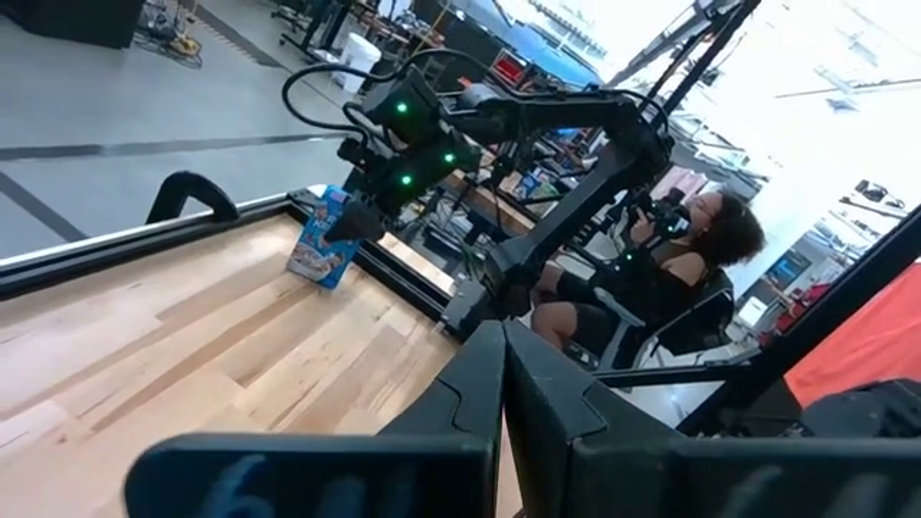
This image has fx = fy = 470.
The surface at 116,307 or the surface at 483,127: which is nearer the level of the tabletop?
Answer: the surface at 116,307
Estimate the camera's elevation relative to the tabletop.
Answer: 36.9 centimeters
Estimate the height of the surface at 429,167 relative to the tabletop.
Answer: 22.7 centimeters
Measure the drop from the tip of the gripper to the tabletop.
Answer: 32.0 centimeters
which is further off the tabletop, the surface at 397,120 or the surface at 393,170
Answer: the surface at 397,120
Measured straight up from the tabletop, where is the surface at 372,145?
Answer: 20.8 centimeters
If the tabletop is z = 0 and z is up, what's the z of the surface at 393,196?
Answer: 17.2 centimeters
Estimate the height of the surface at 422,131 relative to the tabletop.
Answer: 26.0 centimeters
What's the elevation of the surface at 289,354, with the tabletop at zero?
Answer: 0.0 centimeters
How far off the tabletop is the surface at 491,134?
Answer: 29.8 centimeters
